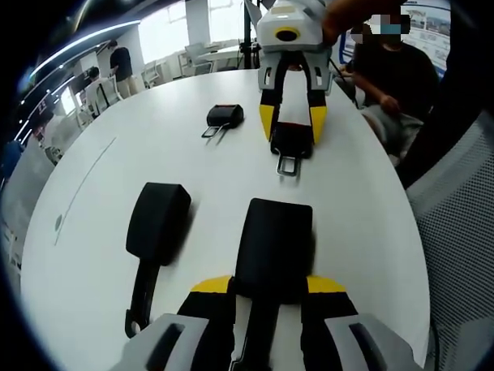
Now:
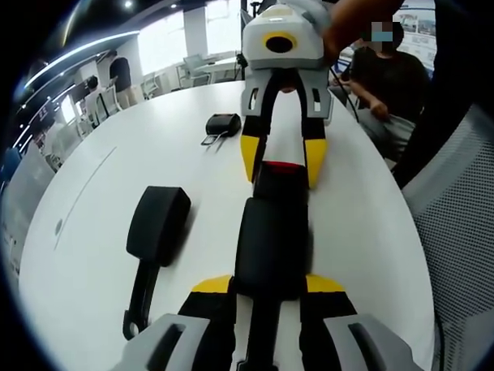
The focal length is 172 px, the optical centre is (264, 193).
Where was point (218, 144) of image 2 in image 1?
[219, 136]
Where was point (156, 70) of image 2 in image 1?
[158, 58]
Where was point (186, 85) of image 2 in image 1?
[187, 73]
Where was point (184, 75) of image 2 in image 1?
[186, 64]
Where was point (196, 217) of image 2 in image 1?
[196, 215]
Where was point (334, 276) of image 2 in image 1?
[335, 278]
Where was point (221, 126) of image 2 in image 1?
[222, 117]
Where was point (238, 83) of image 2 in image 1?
[241, 72]
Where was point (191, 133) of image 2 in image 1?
[192, 124]
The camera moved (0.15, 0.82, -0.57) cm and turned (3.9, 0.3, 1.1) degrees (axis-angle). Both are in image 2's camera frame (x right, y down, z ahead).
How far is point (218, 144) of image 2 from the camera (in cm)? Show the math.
In image 1: (219, 136)
Lens distortion: small
Without the rotation = (219, 136) rotated by (-3.9, -0.3, -1.1) degrees = (218, 150)
Disparity in y = 150 − 144 = 6 px, too small to triangulate
Depth by eye ≈ 24.6 cm
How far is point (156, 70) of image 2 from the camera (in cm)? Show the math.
In image 1: (158, 58)
Lens distortion: too large to triangulate
Depth by eye ≈ 303.0 cm
